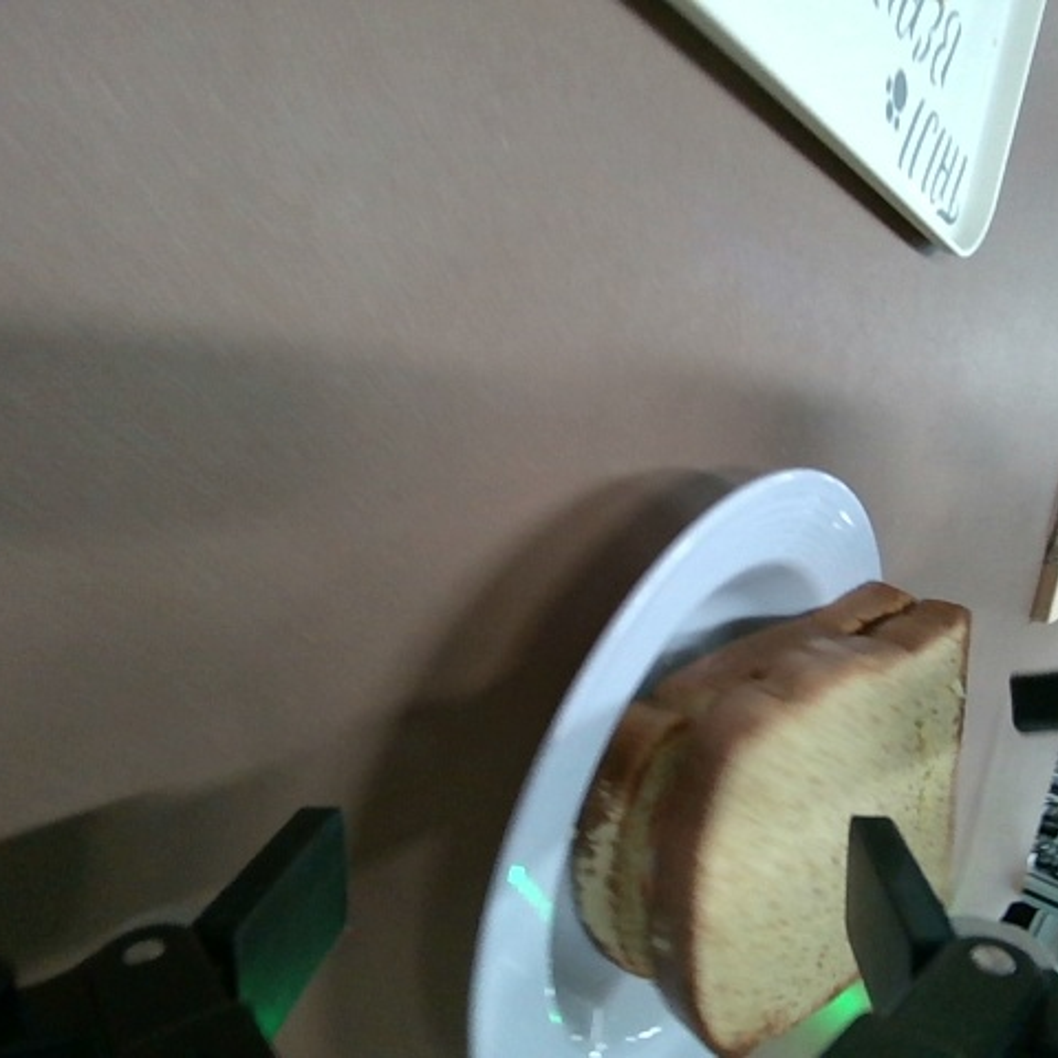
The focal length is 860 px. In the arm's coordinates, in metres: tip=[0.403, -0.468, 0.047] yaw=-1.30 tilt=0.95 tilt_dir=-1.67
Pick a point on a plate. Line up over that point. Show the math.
Plate: at (783, 545)
Going straight down, the gripper lands at: (403, 753)
Gap right in the picture ≈ 0.120 m
Gap up in the picture ≈ 0.018 m
Picture right, in the arm's axes = (cos(yaw), sin(yaw)) = (cos(-1.30), sin(-1.30)) = (0.267, -0.964)
Picture up, in the arm's axes = (-sin(yaw), cos(yaw)) = (0.964, 0.267)
Move = gap right × picture right + gap up × picture up = 0.120 × (0.267, -0.964) + 0.018 × (0.964, 0.267) = (0.049, -0.111) m
Target = tip + move = (0.403, -0.468) + (0.049, -0.111) = (0.452, -0.579) m
Distance to move = √(0.049² + (-0.111)²) = 0.121 m
Lined up to begin with (within 0.02 m)? 0.121 ≥ 0.02, so no
